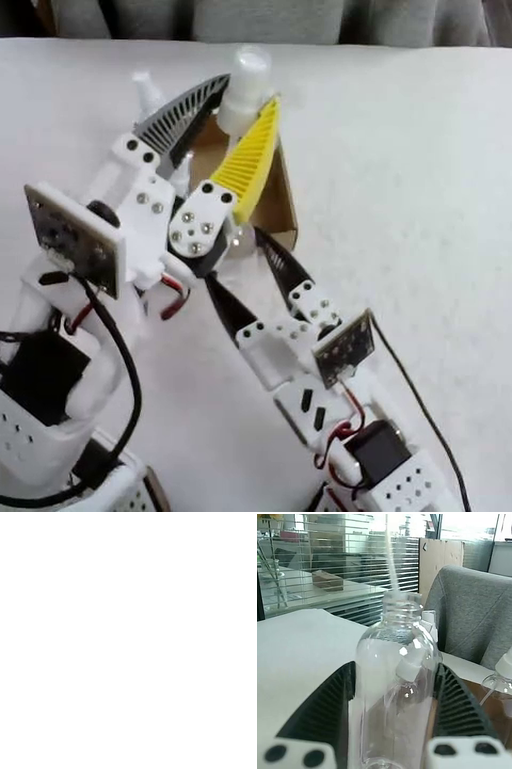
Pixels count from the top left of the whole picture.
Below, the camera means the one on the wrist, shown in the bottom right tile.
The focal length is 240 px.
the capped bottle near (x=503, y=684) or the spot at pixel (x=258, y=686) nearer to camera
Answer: capped bottle near (x=503, y=684)
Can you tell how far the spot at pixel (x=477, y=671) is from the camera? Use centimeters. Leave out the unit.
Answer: 47.9
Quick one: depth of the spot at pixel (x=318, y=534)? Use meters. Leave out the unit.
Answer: 0.933
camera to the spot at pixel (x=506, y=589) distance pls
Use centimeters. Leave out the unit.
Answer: 41.7
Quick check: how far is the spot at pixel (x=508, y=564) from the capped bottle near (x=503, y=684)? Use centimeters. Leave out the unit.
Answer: 188.3
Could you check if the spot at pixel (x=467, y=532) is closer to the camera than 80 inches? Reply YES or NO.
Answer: YES
